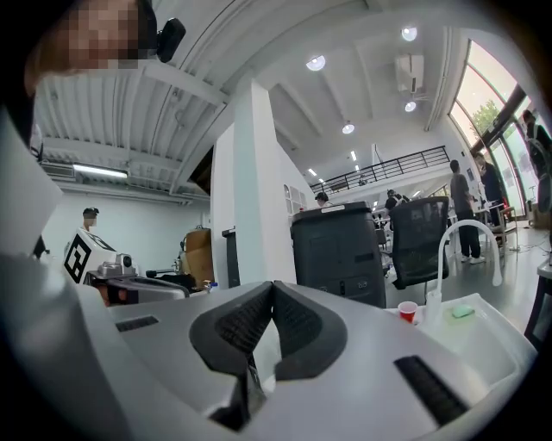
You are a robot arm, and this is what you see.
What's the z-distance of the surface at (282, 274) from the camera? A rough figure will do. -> 2 feet
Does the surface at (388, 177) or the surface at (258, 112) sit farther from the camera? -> the surface at (388, 177)
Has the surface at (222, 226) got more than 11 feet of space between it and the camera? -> no
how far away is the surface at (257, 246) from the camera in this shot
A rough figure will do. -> 2 feet
